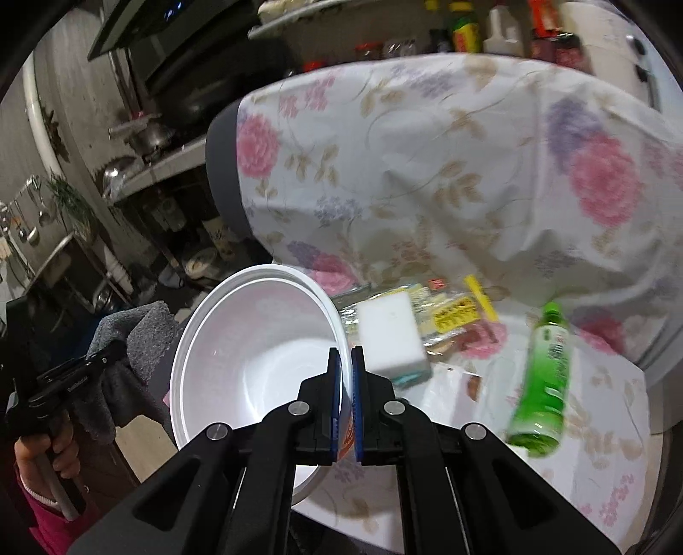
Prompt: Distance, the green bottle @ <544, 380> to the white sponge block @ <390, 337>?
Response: 18.8 cm.

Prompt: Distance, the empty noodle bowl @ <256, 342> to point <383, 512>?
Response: 22.1 cm.

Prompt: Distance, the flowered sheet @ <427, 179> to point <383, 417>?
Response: 27.2 cm.

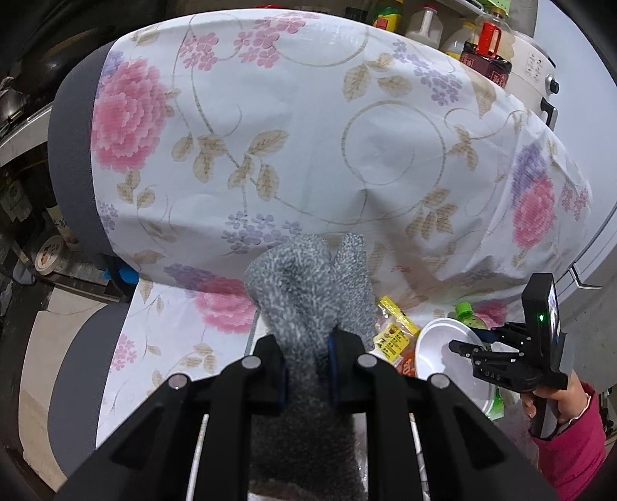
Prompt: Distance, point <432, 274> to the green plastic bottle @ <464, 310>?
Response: 13.2 cm.

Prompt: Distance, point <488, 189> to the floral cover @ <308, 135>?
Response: 19.5 cm.

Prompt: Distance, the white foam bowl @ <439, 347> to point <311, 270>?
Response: 28.3 cm.

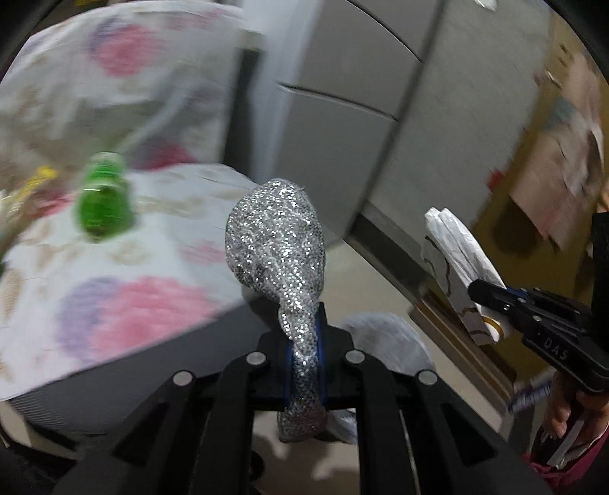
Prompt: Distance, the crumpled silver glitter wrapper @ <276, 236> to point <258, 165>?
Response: 52.2 cm.

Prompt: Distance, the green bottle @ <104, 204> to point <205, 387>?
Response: 22.9 cm.

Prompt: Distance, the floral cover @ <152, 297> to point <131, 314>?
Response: 2.5 cm.

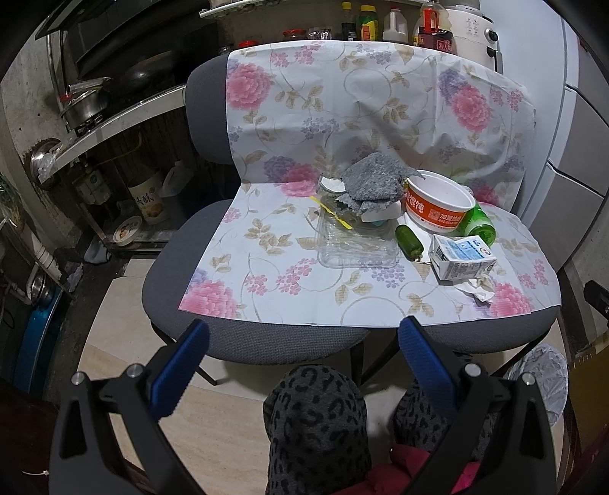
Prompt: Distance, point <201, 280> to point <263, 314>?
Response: 13.2 cm.

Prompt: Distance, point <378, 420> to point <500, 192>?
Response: 75.1 cm.

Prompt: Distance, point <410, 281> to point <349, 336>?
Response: 12.5 cm.

